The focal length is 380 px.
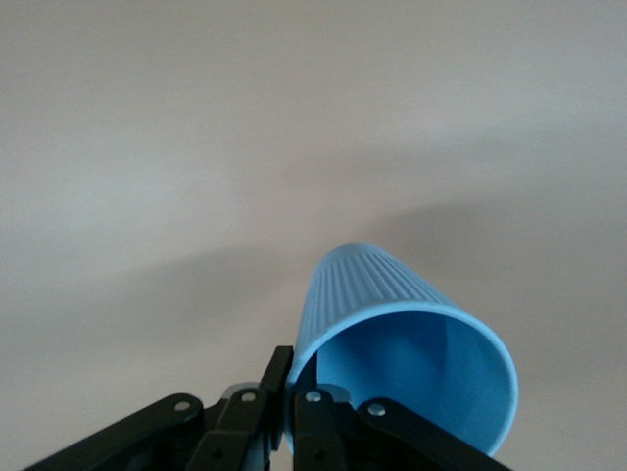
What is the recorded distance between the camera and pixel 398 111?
362 millimetres

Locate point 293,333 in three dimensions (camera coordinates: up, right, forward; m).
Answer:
(-0.095, -0.024, 0.387)

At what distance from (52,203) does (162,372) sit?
7.56 inches

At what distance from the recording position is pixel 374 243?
381mm

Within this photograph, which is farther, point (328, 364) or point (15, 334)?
point (15, 334)

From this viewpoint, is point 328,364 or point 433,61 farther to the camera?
point 433,61

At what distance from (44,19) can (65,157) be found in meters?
0.12

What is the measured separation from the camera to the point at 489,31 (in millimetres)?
358

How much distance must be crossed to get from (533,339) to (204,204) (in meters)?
0.38

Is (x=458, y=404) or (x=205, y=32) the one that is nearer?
(x=458, y=404)

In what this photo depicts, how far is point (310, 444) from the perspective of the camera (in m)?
0.09

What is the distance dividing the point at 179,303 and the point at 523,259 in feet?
1.17

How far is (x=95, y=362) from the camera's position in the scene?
37.4 centimetres

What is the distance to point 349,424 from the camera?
112 millimetres

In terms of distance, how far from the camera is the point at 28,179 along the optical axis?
0.34m

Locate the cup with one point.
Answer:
[391, 313]

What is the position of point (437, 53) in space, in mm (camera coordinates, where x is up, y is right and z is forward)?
(176, 114, 357)

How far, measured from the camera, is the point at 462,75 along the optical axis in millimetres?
362
